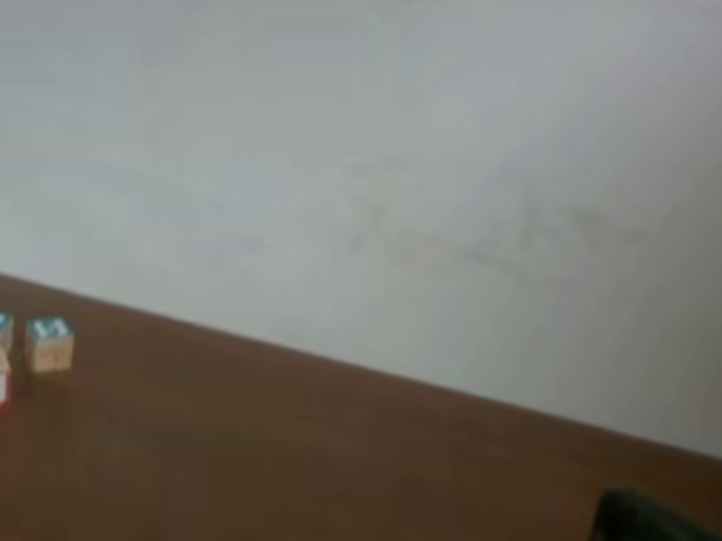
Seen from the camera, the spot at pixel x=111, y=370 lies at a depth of 54.4 centimetres.
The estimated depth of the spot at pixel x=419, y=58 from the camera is 57.0 centimetres.
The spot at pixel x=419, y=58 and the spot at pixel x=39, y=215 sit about 37.4 centimetres from each other.
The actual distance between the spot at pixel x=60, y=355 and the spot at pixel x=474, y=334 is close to 36.5 centimetres.
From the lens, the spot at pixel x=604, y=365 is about 66.6 centimetres away.
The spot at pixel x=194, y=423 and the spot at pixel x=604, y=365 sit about 37.8 centimetres from each other.
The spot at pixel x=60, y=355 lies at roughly 51.7 centimetres from the camera.
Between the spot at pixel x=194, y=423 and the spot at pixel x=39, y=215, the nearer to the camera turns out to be the spot at pixel x=194, y=423.
